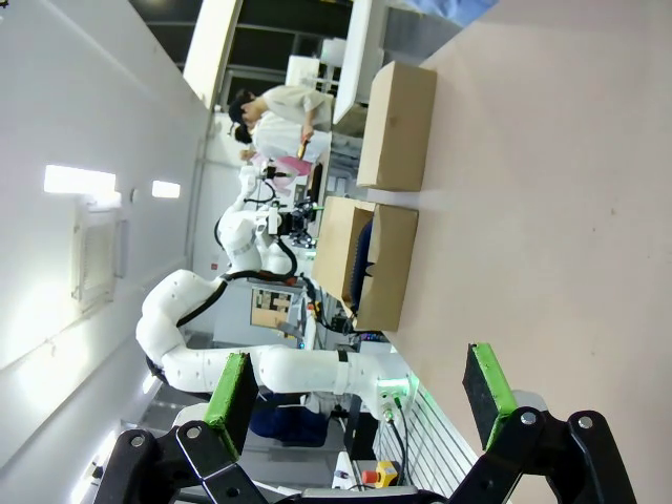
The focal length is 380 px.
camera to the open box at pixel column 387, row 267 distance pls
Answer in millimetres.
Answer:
700 mm
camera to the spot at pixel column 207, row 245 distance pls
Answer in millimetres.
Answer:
5797 mm
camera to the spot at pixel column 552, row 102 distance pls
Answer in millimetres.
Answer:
338 mm
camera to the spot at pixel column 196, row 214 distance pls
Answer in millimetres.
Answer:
5720 mm
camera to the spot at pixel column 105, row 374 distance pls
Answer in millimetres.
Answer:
3036 mm
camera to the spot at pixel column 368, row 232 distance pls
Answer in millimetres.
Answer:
743 mm
